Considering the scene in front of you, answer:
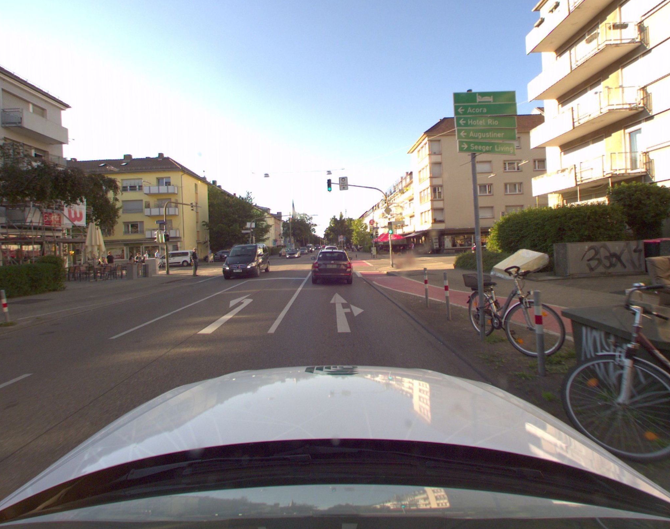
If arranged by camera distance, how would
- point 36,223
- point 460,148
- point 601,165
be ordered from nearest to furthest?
point 460,148 → point 601,165 → point 36,223

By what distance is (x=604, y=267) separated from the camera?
10913 mm

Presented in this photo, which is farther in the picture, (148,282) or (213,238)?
(213,238)

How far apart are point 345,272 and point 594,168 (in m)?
14.4

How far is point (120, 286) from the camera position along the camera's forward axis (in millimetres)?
15241

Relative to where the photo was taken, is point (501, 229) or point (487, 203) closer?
point (501, 229)

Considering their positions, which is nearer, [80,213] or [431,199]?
[80,213]

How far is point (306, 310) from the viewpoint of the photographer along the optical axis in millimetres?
7838

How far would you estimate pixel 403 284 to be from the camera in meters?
12.2

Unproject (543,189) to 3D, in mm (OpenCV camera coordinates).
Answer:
(11617, -4162, 18009)

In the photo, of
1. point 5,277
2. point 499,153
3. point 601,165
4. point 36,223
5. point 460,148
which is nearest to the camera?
point 460,148

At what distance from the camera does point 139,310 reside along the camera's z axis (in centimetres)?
864

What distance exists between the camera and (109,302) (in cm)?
1044

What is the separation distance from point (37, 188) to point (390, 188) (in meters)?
58.0

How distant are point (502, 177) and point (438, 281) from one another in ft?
108

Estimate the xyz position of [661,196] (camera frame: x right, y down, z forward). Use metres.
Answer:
(11.83, -2.45, 11.82)

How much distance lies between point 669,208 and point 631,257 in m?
3.00

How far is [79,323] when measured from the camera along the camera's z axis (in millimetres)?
7349

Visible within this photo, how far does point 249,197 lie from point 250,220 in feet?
14.6

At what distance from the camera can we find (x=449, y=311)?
21.3 ft

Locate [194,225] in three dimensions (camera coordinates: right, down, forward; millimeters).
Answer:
(-19926, -5442, 44572)

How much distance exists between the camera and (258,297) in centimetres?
982

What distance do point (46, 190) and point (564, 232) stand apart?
2042cm
